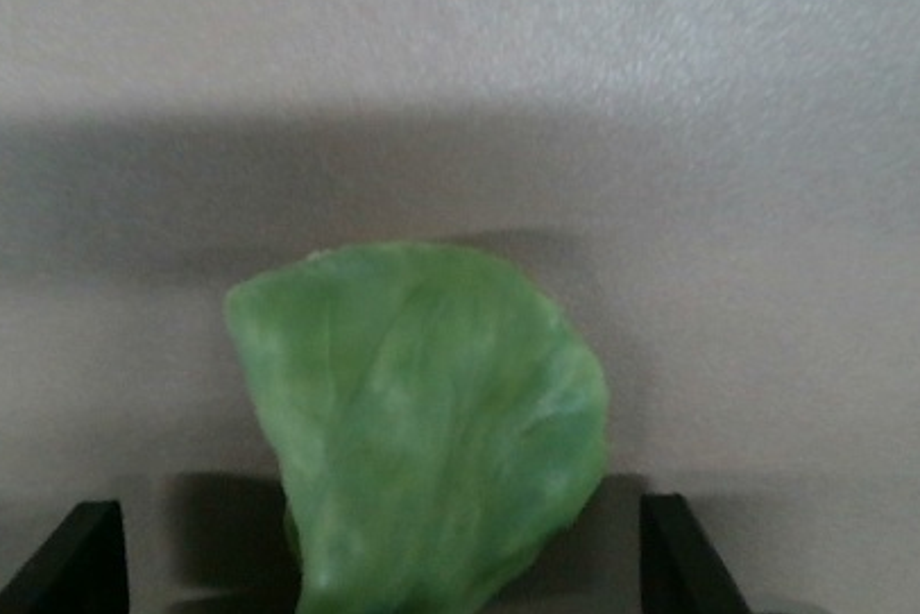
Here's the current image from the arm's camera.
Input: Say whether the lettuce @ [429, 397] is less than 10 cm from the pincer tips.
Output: Yes
